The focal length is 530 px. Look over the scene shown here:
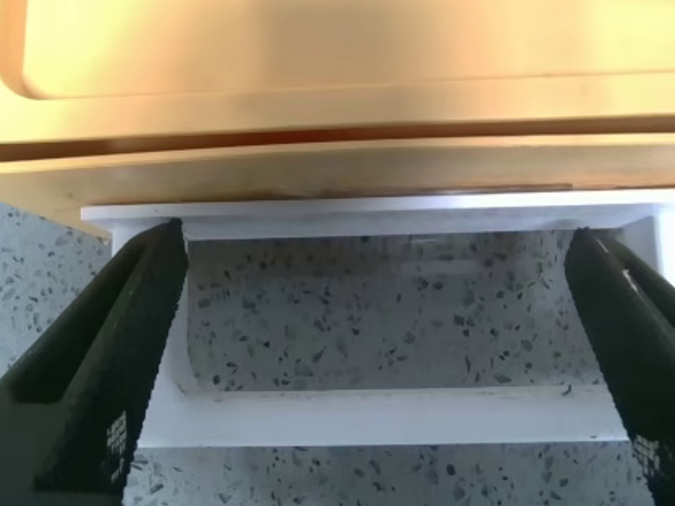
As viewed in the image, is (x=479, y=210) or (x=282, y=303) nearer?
(x=479, y=210)

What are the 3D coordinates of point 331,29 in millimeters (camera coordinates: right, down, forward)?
(-1, -42, 100)

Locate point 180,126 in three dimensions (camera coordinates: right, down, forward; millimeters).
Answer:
(-28, -22, 93)

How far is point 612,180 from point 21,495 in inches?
4.60

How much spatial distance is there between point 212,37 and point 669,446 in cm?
10.7

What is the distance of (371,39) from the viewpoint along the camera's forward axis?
0.324ft

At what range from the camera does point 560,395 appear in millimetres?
128

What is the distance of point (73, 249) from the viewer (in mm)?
171

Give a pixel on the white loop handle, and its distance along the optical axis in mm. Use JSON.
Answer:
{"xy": [381, 419], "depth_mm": 127}

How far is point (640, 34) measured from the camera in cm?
9.7

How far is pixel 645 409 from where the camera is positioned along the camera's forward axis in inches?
3.57

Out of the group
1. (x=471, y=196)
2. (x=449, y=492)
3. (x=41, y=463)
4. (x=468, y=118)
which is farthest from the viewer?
(x=449, y=492)

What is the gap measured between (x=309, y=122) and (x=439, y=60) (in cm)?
2.7

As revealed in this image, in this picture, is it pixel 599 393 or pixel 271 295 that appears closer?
pixel 599 393

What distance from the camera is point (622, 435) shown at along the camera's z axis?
0.13 m

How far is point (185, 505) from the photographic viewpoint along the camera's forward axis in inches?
6.19

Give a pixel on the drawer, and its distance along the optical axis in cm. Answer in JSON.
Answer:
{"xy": [373, 67], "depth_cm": 9.8}

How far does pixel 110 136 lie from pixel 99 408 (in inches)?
1.85

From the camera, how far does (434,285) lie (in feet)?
0.54
